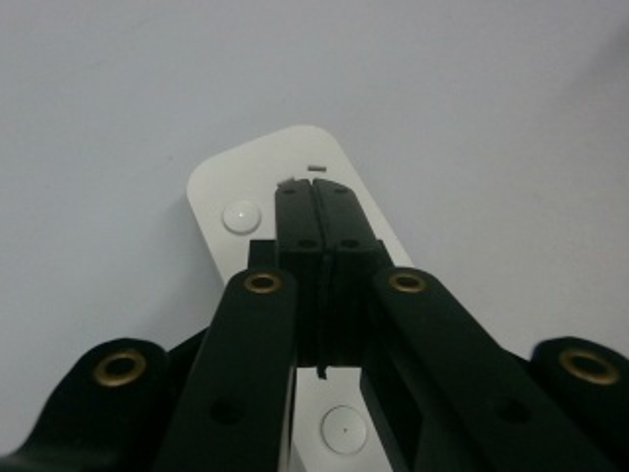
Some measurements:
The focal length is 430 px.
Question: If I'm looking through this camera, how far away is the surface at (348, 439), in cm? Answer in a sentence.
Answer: The estimated depth of the surface at (348, 439) from the camera is 13.6cm.

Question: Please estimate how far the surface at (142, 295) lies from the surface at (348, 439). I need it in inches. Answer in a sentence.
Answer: A string stretched from the surface at (142, 295) to the surface at (348, 439) would measure 4.1in.

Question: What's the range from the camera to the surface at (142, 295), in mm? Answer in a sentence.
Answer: The z-distance from the camera to the surface at (142, 295) is 179mm.

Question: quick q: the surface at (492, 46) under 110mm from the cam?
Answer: no

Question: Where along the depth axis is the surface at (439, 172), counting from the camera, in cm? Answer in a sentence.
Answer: The distance between the lens and the surface at (439, 172) is 21.6cm.

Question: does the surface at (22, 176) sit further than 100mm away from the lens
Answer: yes

